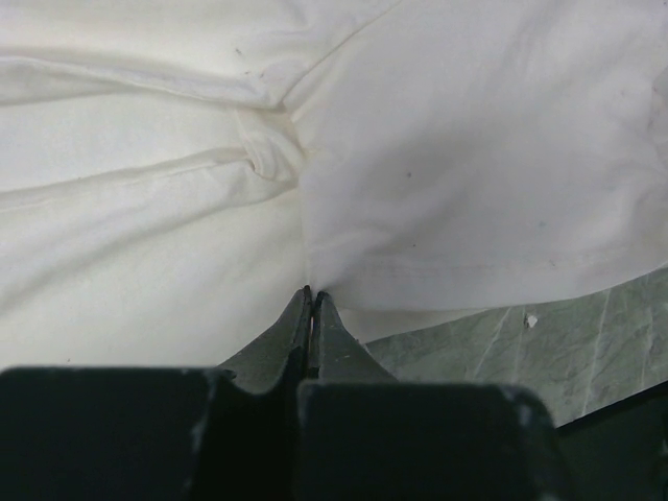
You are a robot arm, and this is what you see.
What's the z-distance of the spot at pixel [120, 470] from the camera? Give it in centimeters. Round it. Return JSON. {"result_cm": 3}
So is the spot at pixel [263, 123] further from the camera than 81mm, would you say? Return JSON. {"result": true}
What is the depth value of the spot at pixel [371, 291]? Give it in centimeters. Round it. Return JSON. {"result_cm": 19}
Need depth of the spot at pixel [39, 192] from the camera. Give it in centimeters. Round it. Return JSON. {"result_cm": 17}
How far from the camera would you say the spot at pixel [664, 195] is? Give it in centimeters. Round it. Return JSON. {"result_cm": 21}
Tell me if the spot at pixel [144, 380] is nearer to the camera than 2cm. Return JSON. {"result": false}
